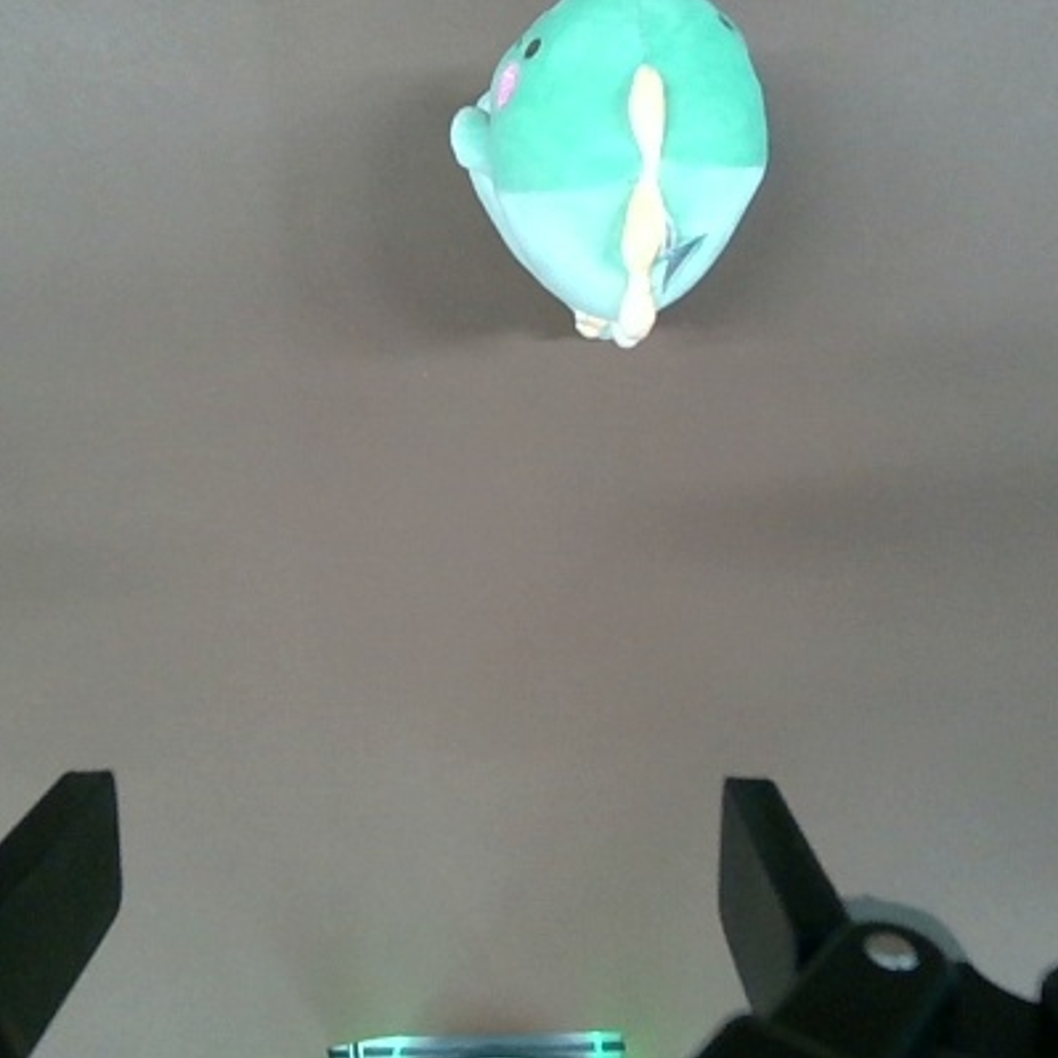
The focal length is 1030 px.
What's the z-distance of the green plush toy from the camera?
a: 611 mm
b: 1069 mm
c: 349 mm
c: 349 mm
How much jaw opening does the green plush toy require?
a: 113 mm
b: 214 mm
a: 113 mm
